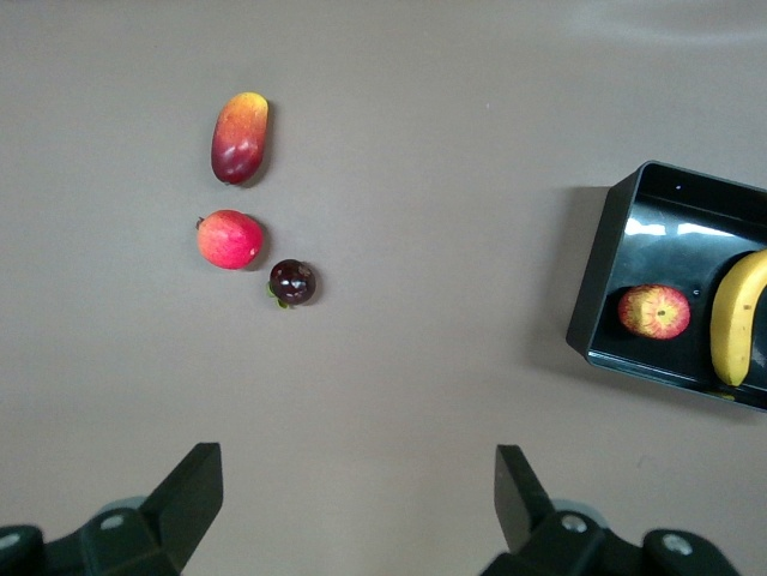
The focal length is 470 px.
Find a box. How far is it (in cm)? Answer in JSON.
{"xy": [598, 301], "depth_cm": 53.7}
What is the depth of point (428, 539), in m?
0.658
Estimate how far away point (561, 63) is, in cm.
61.2
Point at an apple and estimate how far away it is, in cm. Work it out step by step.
Position in the image: (652, 311)
Edges: (650, 337), (658, 285)
Apparent size = √((658 − 650)² + (337 − 285)²) = 53 px
Real size ≈ 6.5 cm
Distance from the camera = focal length × real size ÷ apparent size = 470 × 6.5 ÷ 53 = 57.6 cm
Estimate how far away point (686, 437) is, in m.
0.632
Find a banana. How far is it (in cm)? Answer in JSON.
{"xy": [738, 318], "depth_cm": 58.1}
